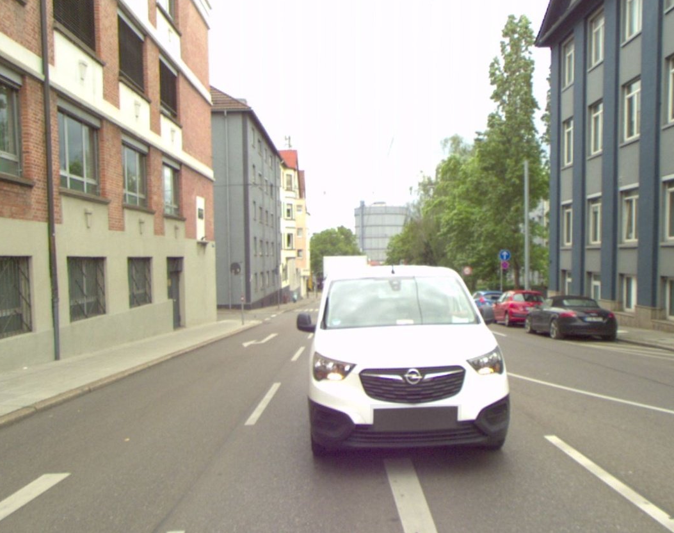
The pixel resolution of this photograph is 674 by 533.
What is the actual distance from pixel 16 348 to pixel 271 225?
40.5m

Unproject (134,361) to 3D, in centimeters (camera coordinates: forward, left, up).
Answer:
(1383, 482, -227)

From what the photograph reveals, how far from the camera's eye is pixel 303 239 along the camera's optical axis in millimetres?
78752

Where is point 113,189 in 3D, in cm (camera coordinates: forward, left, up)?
(1662, 630, 214)

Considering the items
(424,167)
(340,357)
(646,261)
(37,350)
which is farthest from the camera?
(424,167)

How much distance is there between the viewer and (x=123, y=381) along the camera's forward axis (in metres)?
11.1

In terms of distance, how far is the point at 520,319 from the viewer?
2247 centimetres

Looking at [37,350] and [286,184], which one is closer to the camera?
[37,350]

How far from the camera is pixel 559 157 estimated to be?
2824cm

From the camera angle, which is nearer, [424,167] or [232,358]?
[232,358]

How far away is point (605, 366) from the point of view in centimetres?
1192

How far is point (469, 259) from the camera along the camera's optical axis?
46983 millimetres

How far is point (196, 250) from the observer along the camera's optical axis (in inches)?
991

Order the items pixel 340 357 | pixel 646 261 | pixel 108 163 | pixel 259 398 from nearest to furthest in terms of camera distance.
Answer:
1. pixel 340 357
2. pixel 259 398
3. pixel 108 163
4. pixel 646 261

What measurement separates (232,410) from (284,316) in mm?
25966

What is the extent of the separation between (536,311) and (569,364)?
721cm

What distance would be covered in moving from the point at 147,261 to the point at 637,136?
58.8 ft

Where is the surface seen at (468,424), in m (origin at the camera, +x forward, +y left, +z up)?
(4.52, -1.04, -1.25)

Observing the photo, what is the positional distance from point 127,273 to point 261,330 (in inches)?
325

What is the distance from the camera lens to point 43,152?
12.8 metres

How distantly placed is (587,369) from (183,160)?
17765 mm

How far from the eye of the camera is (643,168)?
20.2m

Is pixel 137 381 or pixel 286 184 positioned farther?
pixel 286 184
